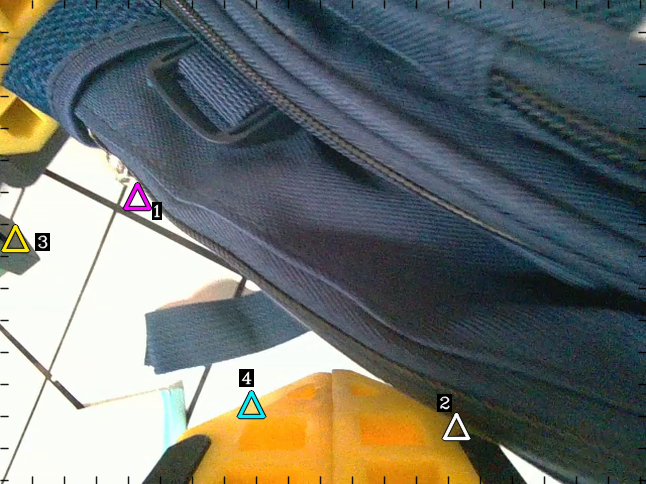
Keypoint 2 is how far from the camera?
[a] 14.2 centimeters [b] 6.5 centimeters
[b] 6.5 centimeters
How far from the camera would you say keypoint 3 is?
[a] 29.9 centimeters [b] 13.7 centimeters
[b] 13.7 centimeters
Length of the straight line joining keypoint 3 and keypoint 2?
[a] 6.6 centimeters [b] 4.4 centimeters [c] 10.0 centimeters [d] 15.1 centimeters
[d] 15.1 centimeters
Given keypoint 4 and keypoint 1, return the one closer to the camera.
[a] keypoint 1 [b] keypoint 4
[b] keypoint 4
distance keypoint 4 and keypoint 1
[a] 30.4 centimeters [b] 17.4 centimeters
[b] 17.4 centimeters
